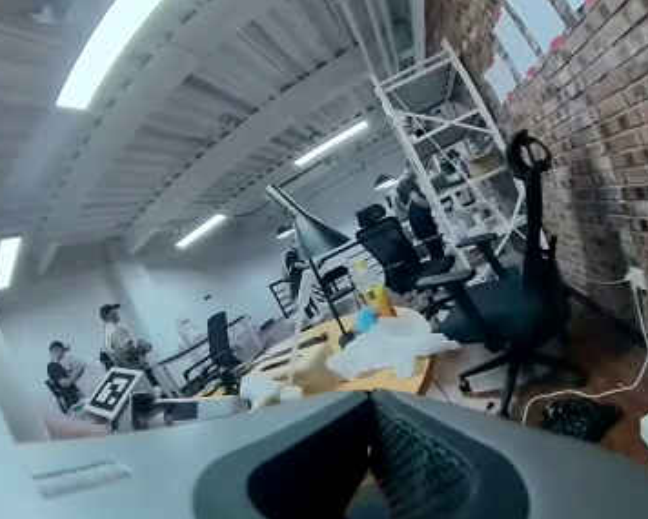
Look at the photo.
> What's the camera depth reading for the spot at (479, 323)?
roughly 3.2 ft
> Tell me how far into the scene the spot at (403, 20) sits, measured from the camera.
roughly 7.7 ft
> From the camera, how far is the spot at (270, 323)?
roughly 16.0 ft
> What's the range from the camera to the spot at (192, 192)?
roughly 13.0 ft
> What's the camera's distance to the spot at (506, 350)?
roughly 3.7 ft
> Could you work out the distance between the spot at (479, 323) and the spot at (270, 323)?
roughly 14.2 ft
> Compute the depth of the spot at (415, 93) in camera coordinates.
roughly 6.5 ft
> How far is the spot at (403, 20) located from the spot at (415, 93)?
roughly 4.3 ft
